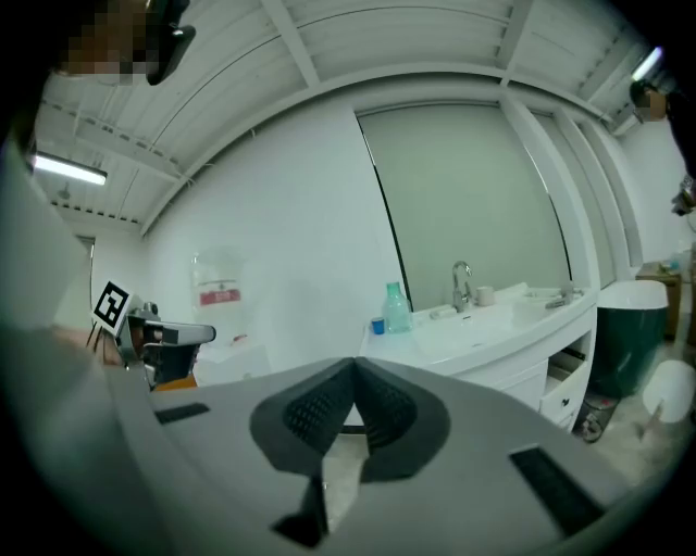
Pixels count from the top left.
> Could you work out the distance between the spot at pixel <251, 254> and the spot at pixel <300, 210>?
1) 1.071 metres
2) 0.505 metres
2) 0.505 metres
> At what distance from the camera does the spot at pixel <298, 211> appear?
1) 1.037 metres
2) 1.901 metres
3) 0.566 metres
1) 1.037 metres
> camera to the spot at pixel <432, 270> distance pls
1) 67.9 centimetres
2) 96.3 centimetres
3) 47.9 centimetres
2) 96.3 centimetres
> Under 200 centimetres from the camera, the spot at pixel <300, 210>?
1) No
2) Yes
2) Yes
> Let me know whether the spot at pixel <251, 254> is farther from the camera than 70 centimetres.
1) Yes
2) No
1) Yes
